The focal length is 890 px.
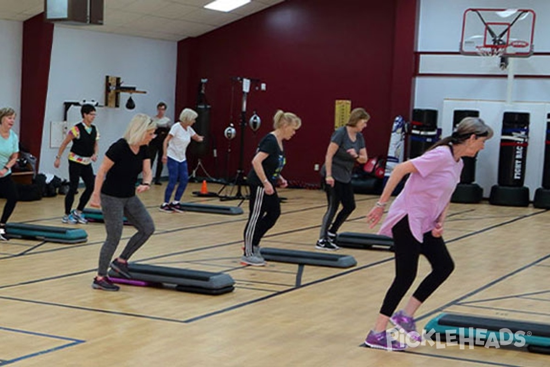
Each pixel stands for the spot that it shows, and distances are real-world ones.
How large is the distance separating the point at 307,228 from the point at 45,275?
185 inches

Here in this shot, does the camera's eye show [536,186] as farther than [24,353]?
Yes

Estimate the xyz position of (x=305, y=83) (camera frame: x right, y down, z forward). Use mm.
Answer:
(628, -2054, 18297)

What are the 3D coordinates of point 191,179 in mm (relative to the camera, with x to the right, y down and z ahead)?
(-1778, -93, 18875)

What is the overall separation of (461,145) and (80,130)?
6.51 m

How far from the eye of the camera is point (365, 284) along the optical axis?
7.80 m

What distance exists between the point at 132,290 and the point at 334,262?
225cm

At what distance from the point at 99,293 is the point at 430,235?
2.83 metres

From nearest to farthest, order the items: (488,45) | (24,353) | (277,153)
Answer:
(24,353) → (277,153) → (488,45)

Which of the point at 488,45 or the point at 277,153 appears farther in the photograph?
the point at 488,45

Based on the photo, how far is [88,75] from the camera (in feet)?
54.3

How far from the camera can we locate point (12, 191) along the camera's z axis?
941 cm

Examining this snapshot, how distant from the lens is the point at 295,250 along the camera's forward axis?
898 centimetres

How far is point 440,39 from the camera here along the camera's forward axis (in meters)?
17.1

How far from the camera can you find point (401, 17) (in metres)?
17.0

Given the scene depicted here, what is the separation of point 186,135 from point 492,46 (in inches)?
238

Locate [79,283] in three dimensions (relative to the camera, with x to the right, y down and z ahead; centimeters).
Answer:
(-162, 83, 736)

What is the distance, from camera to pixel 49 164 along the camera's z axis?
15844 millimetres

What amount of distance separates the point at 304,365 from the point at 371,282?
9.38 feet

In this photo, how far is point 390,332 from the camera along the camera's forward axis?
5.77 metres

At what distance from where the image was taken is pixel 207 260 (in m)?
8.75

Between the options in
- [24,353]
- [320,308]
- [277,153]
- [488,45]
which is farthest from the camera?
[488,45]

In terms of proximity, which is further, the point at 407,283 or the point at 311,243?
the point at 311,243
